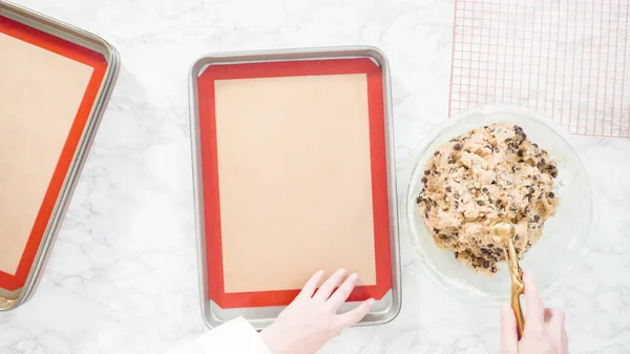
**The metal baking sheet at (267, 305) — depth?**
about 1.29 meters

**The silicone baking mat at (306, 170) — depth?**
about 1.27 meters

**The glass mixing bowl at (554, 228) — depth?**
about 1.23 meters

**The cookie dough at (487, 193) — depth?**
about 1.10 meters

**Let's figure out how wide the glass mixing bowl at (554, 228) is.**
about 0.30 meters

**Could you tell me whether the silicone baking mat at (306, 170) would fit into a gap 0.1 meters wide? (yes/no)**
no

**Give me the width of the metal baking sheet at (267, 305), please.**
about 0.32 meters

**I'm about to grab the cookie dough at (487, 193). How wide is it?**
about 0.19 meters

